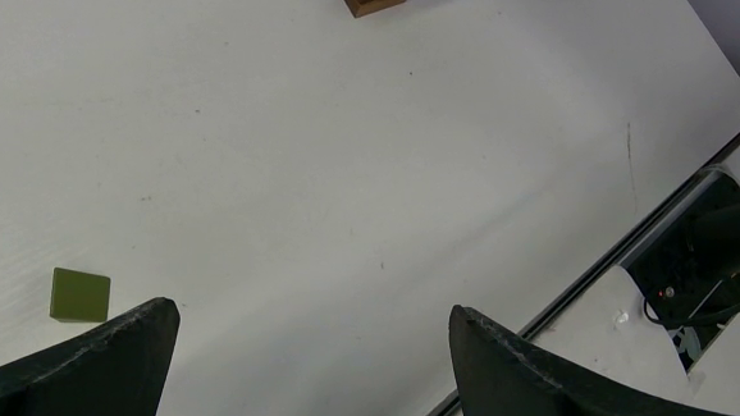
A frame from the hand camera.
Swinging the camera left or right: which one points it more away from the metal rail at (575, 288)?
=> left
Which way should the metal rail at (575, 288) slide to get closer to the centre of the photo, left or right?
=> left
